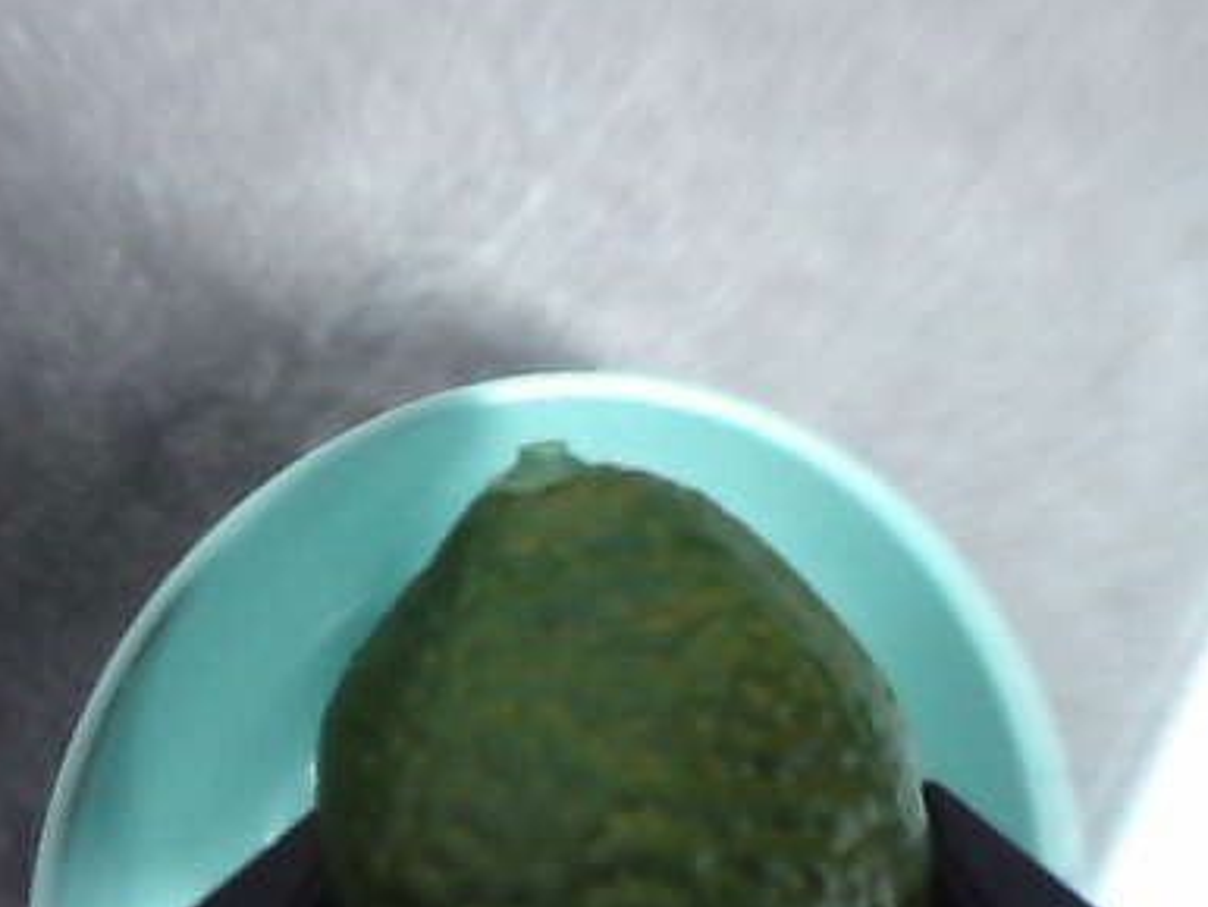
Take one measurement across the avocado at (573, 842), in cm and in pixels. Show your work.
Physical size ≈ 4.5 cm
Edge pixels: (321, 845), (924, 838)
Size in the image = √((924 - 321)² + (845 - 838)²) = 603 px
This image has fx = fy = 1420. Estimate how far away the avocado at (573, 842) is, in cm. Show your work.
Depth = focal length · physical size / size in the image = 1420 · 4.5 / 603 = 10.6 cm
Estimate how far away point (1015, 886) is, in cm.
10.0
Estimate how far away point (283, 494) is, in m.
0.16
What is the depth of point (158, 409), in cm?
20.6
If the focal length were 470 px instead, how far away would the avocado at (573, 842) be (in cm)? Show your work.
Depth = focal length · physical size / size in the image = 470 · 4.5 / 603 = 3.5 cm
